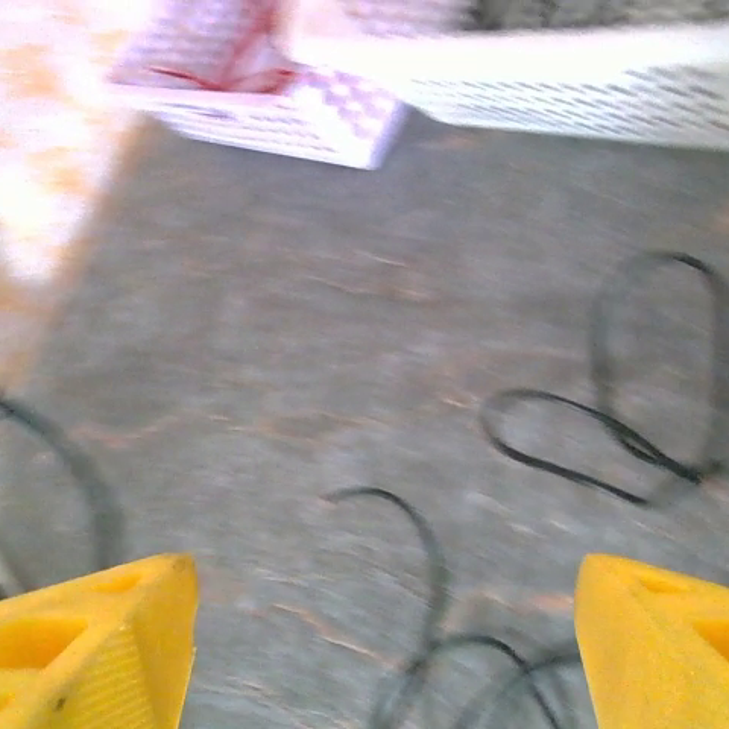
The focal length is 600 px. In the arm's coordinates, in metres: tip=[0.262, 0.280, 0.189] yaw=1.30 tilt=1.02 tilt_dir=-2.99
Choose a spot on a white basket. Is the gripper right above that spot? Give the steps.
White basket: at (647, 87)
Going straight down, the gripper lands at: (639, 614)
Gap right in the image ~ 0.049 m
Gap up in the image ~ 0.178 m
Image right, in the arm's axes = (cos(yaw), sin(yaw)) = (cos(1.30), sin(1.30)) = (0.267, 0.964)
Image up, in the arm's axes = (-sin(yaw), cos(yaw)) = (-0.964, 0.267)
Move = gap right * image right + gap up * image up = 0.049 * (0.267, 0.964) + 0.178 * (-0.964, 0.267) = (-0.159, 0.095) m
Goal = tip + move = (0.262, 0.280) + (-0.159, 0.095) = (0.103, 0.375) m
Distance to move = sqrt((-0.159)**2 + 0.095**2) = 0.185 m
Lined up (within 0.02 m)? 0.185 >= 0.02, so no
